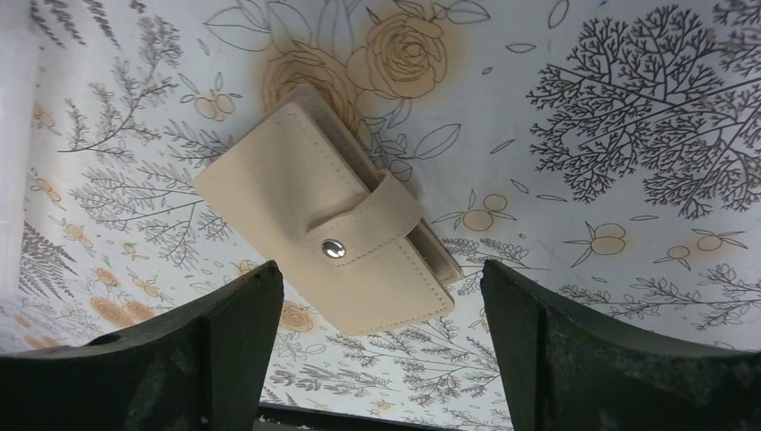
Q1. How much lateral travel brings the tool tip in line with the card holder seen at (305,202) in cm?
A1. Left 2.9 cm

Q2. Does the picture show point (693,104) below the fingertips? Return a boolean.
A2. False

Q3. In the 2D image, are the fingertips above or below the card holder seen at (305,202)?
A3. Below

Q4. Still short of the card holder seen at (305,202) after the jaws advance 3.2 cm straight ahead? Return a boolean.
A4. False

